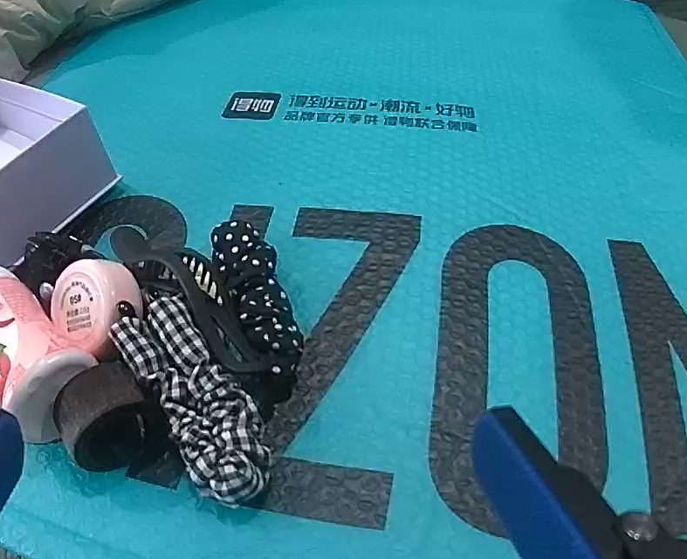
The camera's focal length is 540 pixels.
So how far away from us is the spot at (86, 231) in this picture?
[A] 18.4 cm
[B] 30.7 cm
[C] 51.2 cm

B

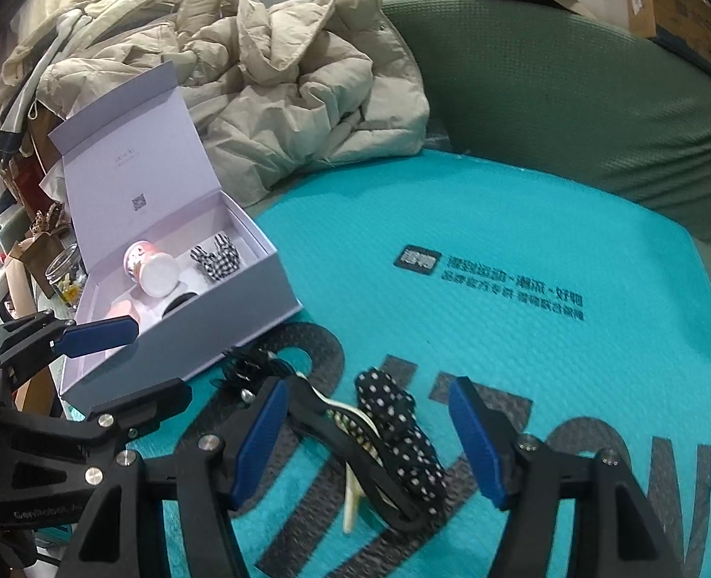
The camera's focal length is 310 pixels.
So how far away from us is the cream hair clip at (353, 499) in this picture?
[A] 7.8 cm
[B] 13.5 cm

B

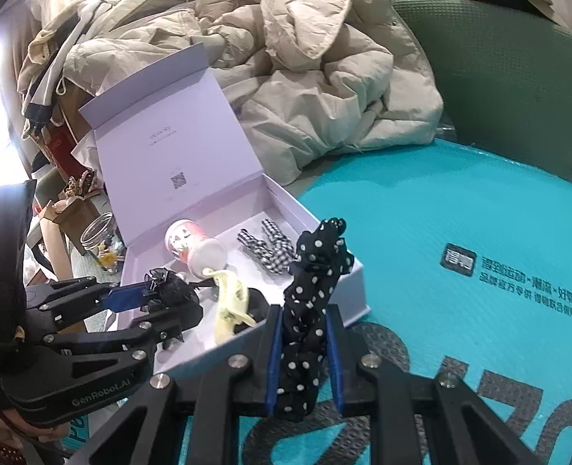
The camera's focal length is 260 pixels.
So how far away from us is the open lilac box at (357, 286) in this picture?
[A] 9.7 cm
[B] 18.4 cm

B

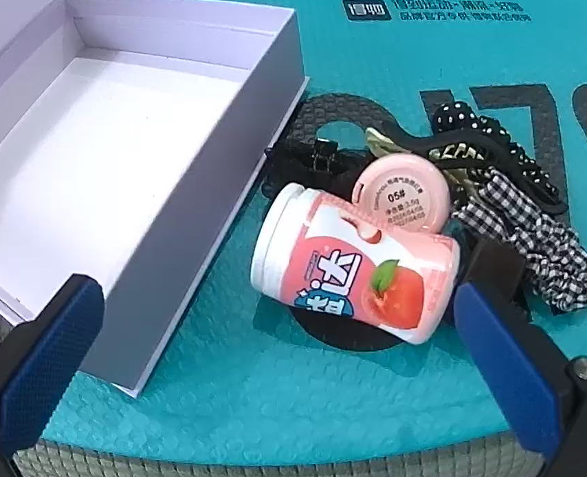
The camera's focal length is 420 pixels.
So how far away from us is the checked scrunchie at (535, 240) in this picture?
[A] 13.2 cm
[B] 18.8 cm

B

